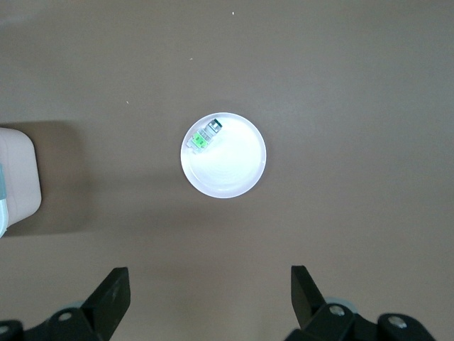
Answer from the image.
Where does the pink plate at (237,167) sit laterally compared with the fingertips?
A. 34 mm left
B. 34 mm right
B
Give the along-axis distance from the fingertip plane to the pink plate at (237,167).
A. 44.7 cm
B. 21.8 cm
A
